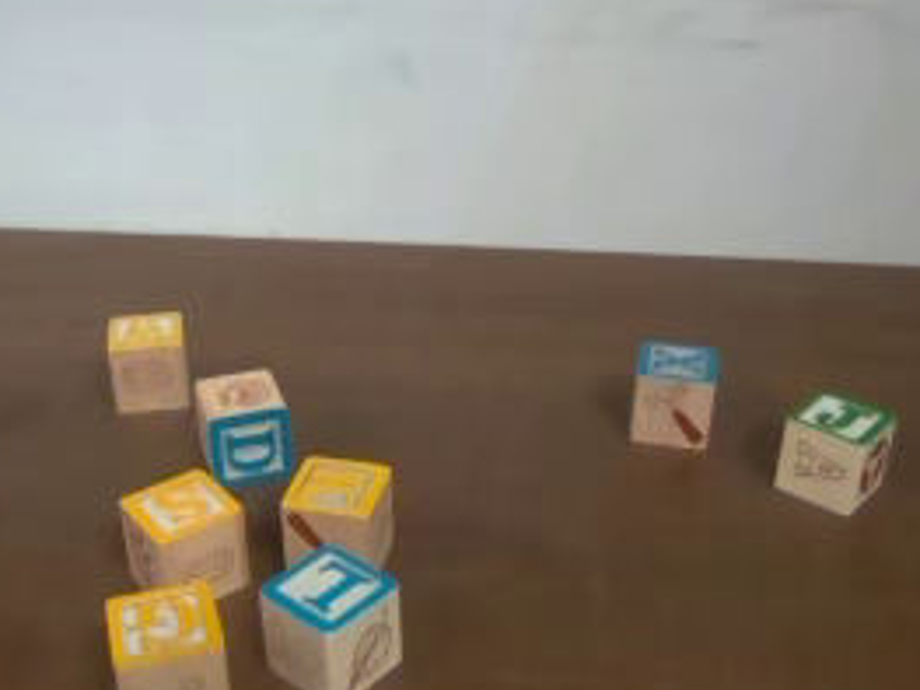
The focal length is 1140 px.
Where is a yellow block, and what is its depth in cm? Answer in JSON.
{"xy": [162, 621], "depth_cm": 32.1}
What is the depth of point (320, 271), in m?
0.605
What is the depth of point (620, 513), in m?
0.419
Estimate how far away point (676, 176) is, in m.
0.598
